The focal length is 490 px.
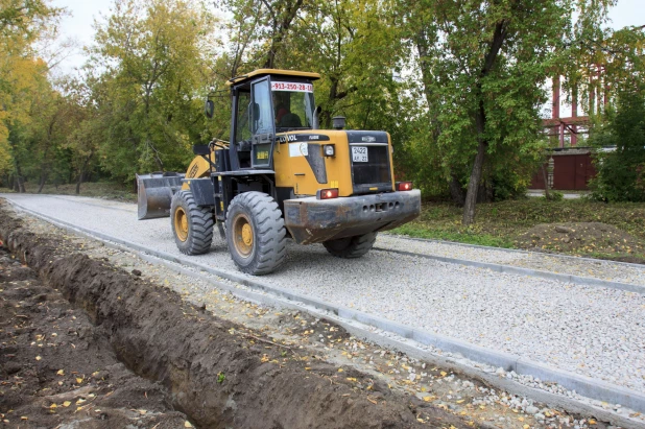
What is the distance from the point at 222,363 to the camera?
439 cm

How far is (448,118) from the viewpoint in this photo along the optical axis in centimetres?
1239

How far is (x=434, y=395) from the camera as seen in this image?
4004mm

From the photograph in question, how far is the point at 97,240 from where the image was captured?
11.8m

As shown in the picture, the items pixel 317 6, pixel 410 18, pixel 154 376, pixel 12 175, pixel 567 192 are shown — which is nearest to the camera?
pixel 154 376

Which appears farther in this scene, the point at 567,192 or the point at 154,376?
the point at 567,192

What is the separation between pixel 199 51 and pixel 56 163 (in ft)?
76.4

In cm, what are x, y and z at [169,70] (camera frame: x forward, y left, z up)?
(2547, 791, 745)

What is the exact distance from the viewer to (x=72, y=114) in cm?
3447

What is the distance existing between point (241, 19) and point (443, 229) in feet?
32.7

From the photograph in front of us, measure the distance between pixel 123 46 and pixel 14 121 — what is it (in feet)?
59.5

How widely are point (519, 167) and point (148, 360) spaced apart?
13592mm

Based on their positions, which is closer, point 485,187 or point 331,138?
point 331,138

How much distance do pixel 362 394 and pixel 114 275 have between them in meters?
5.08

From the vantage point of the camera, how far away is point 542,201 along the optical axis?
59.0 feet

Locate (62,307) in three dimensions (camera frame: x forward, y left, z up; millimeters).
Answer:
(6309, 3336, -1190)

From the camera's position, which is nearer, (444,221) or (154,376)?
(154,376)

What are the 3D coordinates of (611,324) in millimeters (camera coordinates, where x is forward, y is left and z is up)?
(5398, -3164, -1201)

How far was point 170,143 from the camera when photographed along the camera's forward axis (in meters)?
25.7

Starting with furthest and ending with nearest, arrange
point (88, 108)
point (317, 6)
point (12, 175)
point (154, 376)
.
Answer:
point (12, 175) > point (88, 108) > point (317, 6) > point (154, 376)

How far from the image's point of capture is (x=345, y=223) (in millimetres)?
6934

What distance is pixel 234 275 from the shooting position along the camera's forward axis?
7.75 metres

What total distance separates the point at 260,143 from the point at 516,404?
19.1 ft
